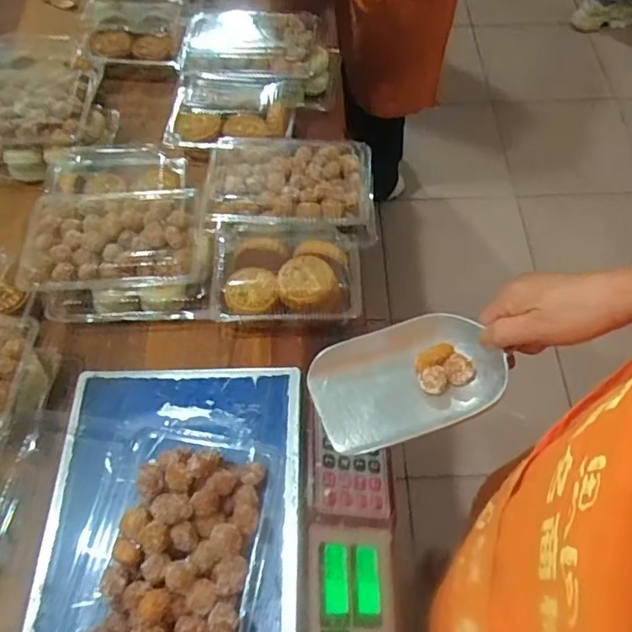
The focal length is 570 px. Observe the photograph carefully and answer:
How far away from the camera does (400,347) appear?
50.1cm

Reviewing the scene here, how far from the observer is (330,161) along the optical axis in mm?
740

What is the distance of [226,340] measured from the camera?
72.4 cm

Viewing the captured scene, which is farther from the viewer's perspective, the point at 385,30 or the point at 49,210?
the point at 385,30

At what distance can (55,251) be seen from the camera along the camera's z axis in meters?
0.661

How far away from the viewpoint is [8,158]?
79.5cm

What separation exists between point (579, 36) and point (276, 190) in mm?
1628

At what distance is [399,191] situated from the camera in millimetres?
1632

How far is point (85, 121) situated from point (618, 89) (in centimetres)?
164.8

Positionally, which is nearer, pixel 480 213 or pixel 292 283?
pixel 292 283

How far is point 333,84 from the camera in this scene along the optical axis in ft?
2.929

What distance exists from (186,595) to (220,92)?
0.652 meters

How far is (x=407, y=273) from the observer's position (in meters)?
1.588

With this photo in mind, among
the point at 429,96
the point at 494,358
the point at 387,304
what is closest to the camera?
the point at 494,358

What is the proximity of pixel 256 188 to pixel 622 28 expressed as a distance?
1.698 m

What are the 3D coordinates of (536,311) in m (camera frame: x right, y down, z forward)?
(0.170, -0.004, 0.444)

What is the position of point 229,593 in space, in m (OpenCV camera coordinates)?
(-0.068, 0.219, 0.454)

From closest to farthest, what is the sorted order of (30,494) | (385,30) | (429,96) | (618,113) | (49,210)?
(30,494)
(49,210)
(385,30)
(429,96)
(618,113)

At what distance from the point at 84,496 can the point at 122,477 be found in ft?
0.121

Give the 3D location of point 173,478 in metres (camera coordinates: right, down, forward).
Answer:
(-0.125, 0.143, 0.505)

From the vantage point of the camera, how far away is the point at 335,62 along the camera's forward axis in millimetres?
928

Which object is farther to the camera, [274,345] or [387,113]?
[387,113]

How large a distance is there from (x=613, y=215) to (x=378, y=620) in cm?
147.1
